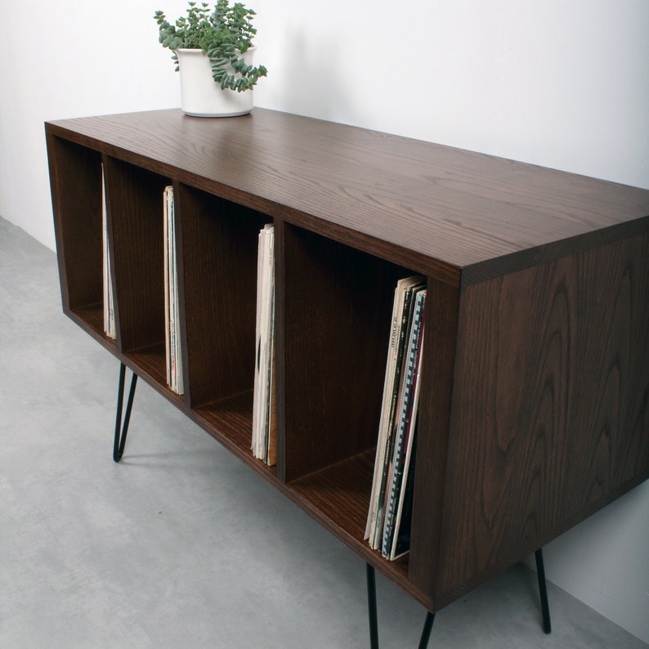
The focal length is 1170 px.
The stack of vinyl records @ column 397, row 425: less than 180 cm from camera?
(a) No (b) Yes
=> (b)
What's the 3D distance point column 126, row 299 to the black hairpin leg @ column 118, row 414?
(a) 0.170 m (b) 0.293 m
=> (b)
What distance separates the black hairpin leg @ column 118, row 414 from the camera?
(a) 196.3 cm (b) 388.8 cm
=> (a)
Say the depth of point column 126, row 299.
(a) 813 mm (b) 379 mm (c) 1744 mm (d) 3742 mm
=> (c)
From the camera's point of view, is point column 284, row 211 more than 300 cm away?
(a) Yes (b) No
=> (b)
